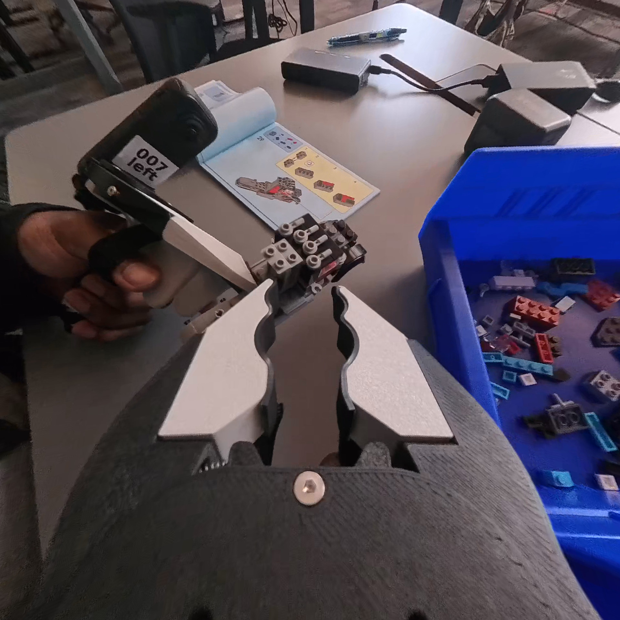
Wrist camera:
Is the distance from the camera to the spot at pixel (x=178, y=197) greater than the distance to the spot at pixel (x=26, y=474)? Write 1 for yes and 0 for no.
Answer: 1
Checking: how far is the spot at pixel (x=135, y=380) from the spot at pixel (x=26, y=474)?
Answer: 102 millimeters
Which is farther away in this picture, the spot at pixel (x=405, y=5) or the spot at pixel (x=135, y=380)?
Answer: the spot at pixel (x=405, y=5)
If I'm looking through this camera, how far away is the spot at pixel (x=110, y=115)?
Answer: 399 millimeters
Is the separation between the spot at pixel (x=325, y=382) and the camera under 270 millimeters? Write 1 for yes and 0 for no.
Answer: 1
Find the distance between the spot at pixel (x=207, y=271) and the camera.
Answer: 198 millimeters
